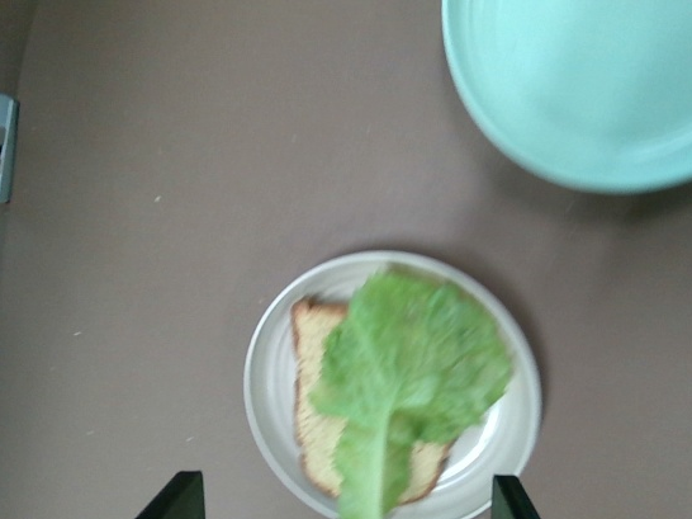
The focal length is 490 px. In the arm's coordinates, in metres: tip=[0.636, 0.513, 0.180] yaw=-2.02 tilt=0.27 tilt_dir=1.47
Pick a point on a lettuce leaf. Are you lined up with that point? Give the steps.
Lettuce leaf: at (417, 364)
Going straight down, the gripper lands at: (423, 357)
Offset right in the image ≈ -0.003 m
Offset up in the image ≈ -0.005 m
Image right, in the arm's axes = (cos(yaw), sin(yaw)) = (cos(-2.02), sin(-2.02)) = (-0.434, -0.901)
Image up, in the arm's axes = (-sin(yaw), cos(yaw)) = (0.901, -0.434)
Move = offset right * image right + offset up * image up = -0.003 * (-0.434, -0.901) + (-0.005) * (0.901, -0.434) = (-0.003, 0.005) m
New position = tip + move = (0.636, 0.513) + (-0.003, 0.005) = (0.633, 0.518) m
Length of the move = sqrt((-0.003)^2 + 0.005^2) = 0.006 m
Lined up (within 0.02 m)? 0.006 < 0.02, so yes
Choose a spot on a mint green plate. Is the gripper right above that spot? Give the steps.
Mint green plate: at (608, 95)
Going straight down, the gripper lands at: (423, 357)
Offset right in the image ≈ 0.101 m
Offset up in the image ≈ 0.151 m
Image right, in the arm's axes = (cos(yaw), sin(yaw)) = (cos(-2.02), sin(-2.02)) = (-0.434, -0.901)
Image up, in the arm's axes = (-sin(yaw), cos(yaw)) = (0.901, -0.434)
Move = offset right * image right + offset up * image up = 0.101 * (-0.434, -0.901) + 0.151 * (0.901, -0.434) = (0.092, -0.157) m
New position = tip + move = (0.636, 0.513) + (0.092, -0.157) = (0.728, 0.356) m
Length of the move = sqrt(0.092^2 + (-0.157)^2) = 0.182 m
Lined up (within 0.02 m)? 0.182 >= 0.02, so no
